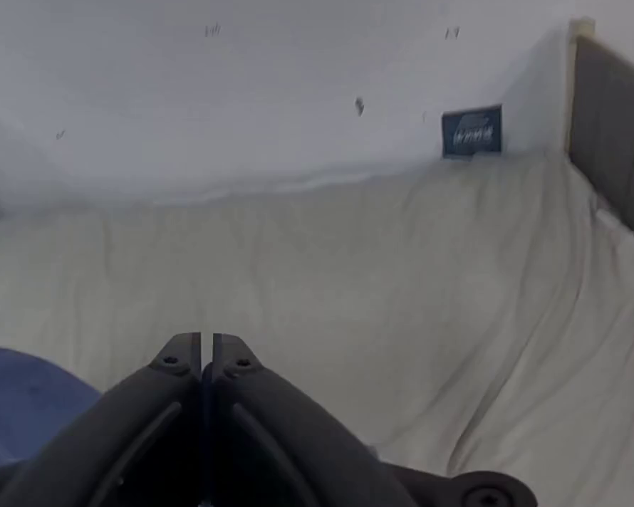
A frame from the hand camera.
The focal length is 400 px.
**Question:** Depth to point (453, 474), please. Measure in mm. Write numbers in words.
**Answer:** five hundred ten millimetres

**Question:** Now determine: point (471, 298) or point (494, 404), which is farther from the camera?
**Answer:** point (471, 298)

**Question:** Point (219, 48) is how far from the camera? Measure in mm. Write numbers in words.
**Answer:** nine hundred thirty-nine millimetres

